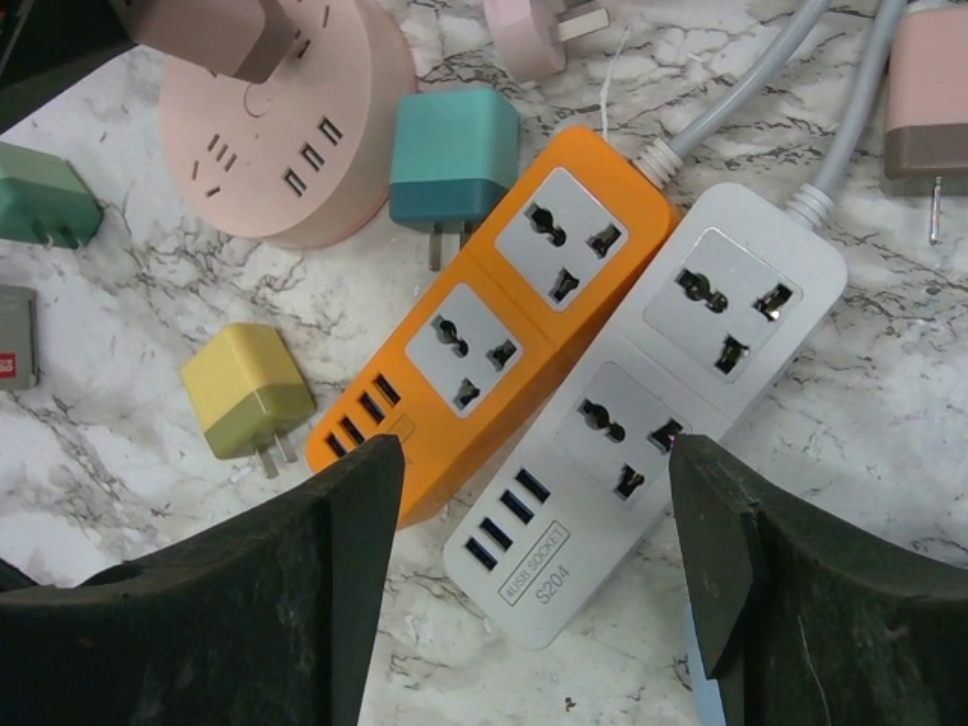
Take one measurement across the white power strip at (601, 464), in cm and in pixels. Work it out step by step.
True size ≈ 15.6 cm
Edges: (487, 612), (792, 218)
Size in pixels = √((792 − 487)² + (612 − 218)²) = 498 px
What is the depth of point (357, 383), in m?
0.237
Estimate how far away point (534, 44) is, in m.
0.208
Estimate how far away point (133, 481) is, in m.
0.324
